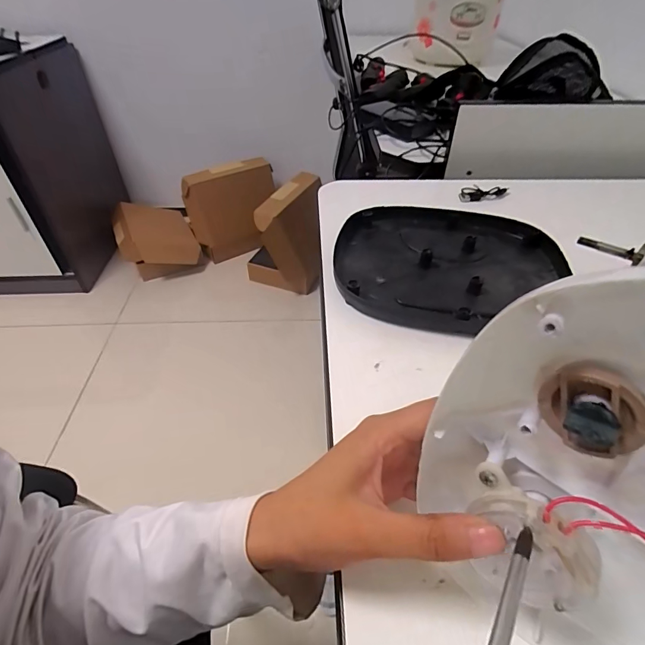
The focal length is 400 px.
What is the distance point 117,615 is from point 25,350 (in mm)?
1505

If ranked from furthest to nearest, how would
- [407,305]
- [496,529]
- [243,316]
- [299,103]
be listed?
[243,316] → [299,103] → [407,305] → [496,529]

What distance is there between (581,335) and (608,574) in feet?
0.40

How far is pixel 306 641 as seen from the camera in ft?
2.85

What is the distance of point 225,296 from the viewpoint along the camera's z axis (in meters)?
1.50

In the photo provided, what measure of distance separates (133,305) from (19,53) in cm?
79.7

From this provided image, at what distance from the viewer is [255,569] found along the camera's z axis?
0.652 ft

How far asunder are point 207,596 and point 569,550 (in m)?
0.18

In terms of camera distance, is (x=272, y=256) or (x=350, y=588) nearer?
(x=350, y=588)

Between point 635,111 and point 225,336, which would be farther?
point 225,336

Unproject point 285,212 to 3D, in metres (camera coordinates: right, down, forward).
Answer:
(-0.126, -0.381, 1.372)

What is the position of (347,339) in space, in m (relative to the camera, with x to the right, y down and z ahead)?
(0.021, 0.015, 0.341)

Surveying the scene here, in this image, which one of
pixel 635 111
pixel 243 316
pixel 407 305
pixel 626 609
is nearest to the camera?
pixel 626 609

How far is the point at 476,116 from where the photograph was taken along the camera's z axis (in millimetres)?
563

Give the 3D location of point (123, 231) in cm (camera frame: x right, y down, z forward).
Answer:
(-76.6, -35.2, 153.2)

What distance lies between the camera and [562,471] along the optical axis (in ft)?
0.57

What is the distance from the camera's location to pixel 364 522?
174mm

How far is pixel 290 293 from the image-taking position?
149.3 centimetres

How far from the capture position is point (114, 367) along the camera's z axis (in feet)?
4.77

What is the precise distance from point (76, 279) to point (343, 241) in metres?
1.39

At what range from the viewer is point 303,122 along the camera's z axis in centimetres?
137.3

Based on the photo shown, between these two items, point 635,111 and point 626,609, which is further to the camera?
point 635,111
